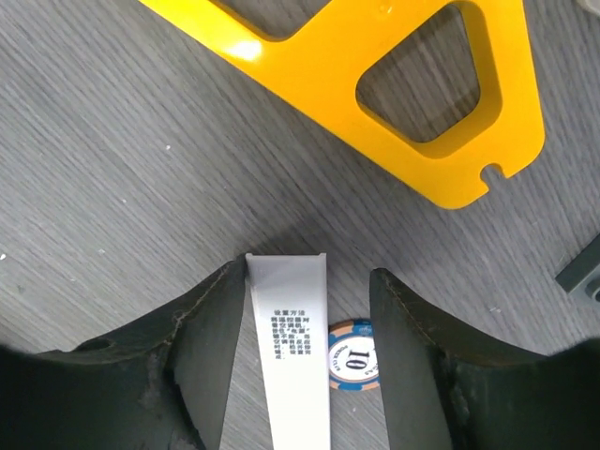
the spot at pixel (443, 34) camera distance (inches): 4.5
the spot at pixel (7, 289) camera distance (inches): 6.2
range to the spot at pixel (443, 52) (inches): 4.6
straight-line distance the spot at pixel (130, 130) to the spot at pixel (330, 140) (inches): 2.5
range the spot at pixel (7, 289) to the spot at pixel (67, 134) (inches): 2.8
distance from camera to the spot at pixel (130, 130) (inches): 5.0
